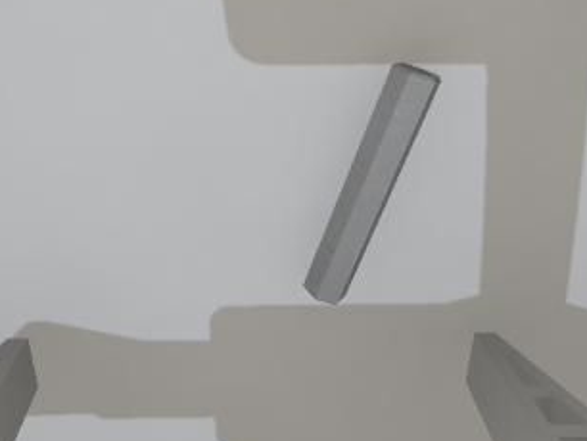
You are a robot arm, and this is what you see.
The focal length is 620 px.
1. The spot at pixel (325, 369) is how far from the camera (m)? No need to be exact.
0.13
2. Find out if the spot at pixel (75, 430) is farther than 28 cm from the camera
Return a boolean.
False
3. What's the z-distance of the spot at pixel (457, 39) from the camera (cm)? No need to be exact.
10
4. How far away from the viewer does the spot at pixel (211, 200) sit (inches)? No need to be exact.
4
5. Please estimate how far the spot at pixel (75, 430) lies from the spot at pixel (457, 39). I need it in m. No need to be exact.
0.11
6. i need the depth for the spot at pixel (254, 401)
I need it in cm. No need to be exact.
13
